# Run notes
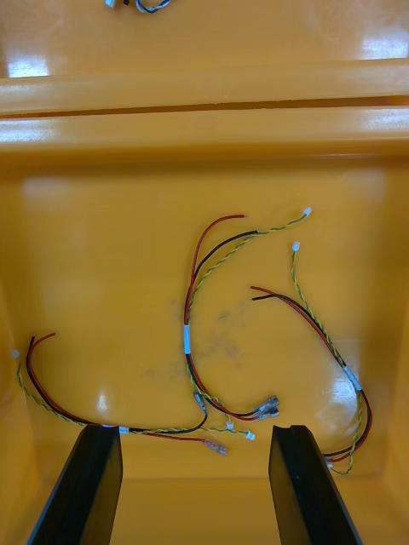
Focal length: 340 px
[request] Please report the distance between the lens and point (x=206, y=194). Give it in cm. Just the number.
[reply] 22.5
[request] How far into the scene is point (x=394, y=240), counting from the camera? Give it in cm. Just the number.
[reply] 23.3
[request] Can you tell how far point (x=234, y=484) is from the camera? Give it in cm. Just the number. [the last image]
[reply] 28.9
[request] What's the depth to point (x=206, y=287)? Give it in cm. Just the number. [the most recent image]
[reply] 24.3
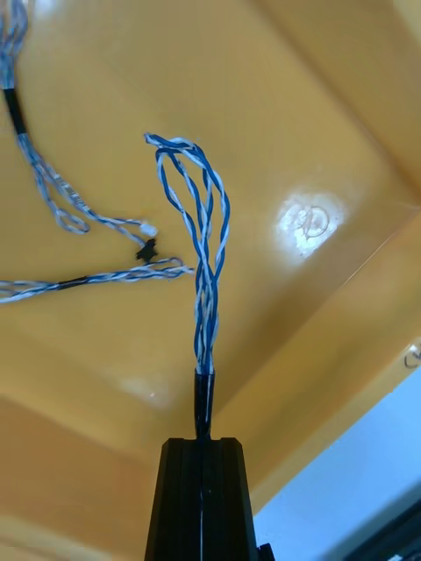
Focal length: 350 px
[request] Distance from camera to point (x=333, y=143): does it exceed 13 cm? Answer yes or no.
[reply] yes
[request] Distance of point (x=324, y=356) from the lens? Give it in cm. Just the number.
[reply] 20.2
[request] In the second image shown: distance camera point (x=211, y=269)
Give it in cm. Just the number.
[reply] 21.2
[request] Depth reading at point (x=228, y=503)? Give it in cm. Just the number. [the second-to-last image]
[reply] 27.5
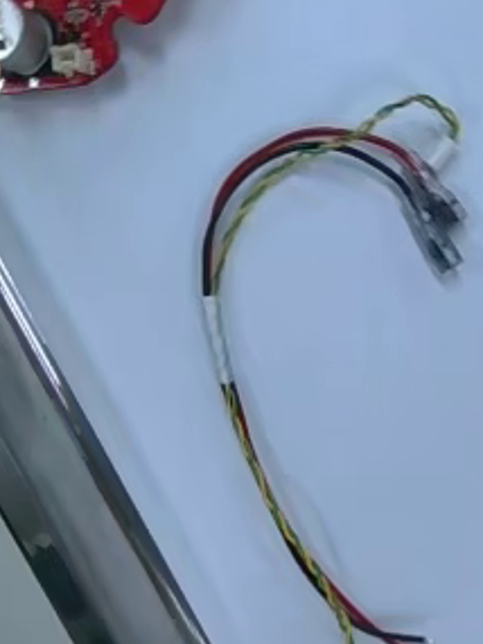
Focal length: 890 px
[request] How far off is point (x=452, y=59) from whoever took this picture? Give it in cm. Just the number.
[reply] 23.9
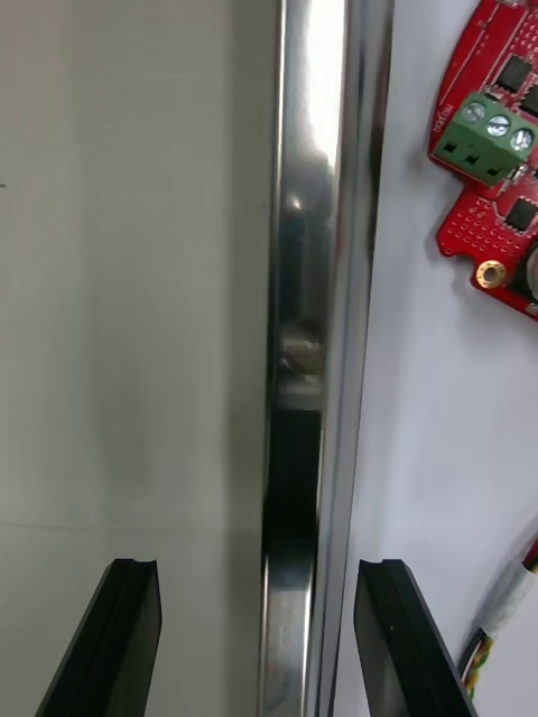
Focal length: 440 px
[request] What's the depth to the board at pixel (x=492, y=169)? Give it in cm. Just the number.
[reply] 8.7
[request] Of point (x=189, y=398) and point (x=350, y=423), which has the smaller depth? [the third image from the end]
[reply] point (x=350, y=423)
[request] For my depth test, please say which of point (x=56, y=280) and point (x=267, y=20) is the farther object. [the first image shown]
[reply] point (x=56, y=280)
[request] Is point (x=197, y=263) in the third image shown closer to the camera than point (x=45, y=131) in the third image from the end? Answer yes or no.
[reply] no
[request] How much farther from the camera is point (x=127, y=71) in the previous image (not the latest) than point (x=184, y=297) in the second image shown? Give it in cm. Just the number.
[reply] 3.7
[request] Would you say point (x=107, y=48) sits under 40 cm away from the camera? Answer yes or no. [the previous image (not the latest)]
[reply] yes
